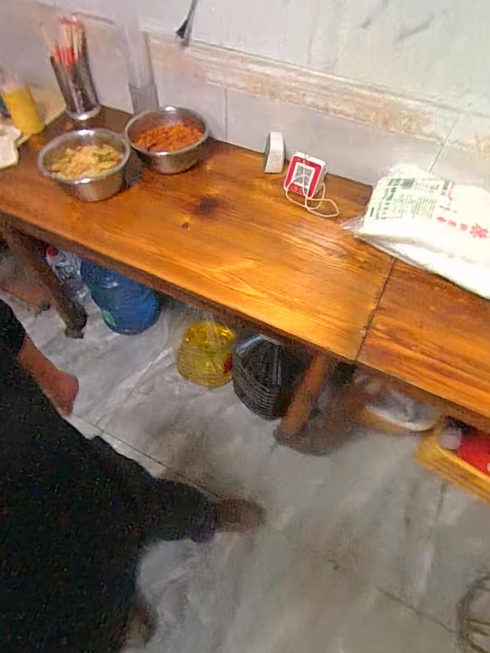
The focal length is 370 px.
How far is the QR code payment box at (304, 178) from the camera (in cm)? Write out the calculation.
Edge pixels: (313, 156), (301, 197)
Real span ≈ 11.2 cm
Span in the image = √((313 − 301)² + (197 − 156)²) = 43 px
Distance = focal length × real span / span in the image = 370 × 11.2 / 43 = 96.4 cm
